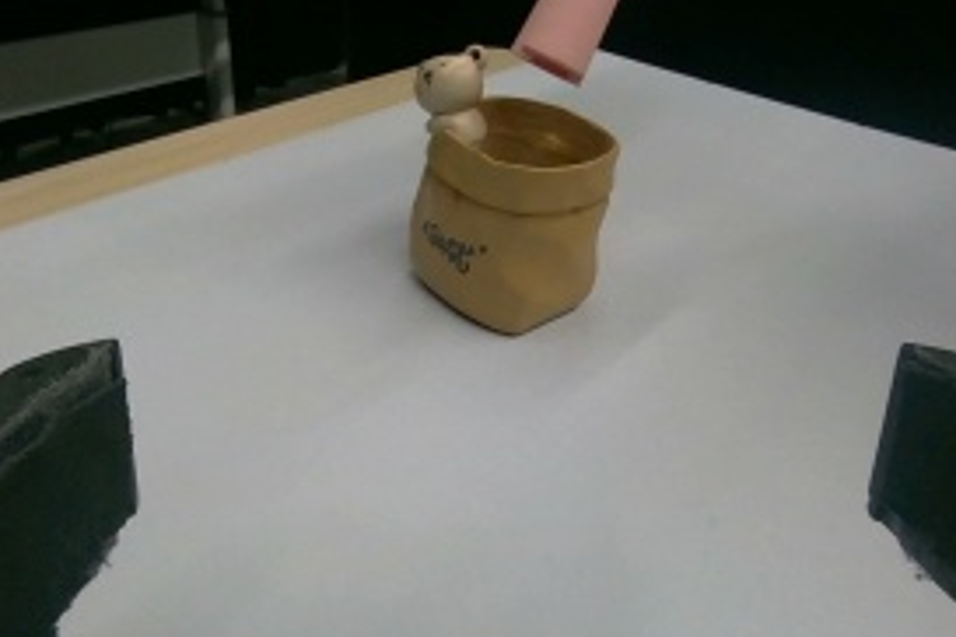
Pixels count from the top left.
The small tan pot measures eight centimetres across.
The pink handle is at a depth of twenty-eight centimetres.
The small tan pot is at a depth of twenty-eight centimetres.
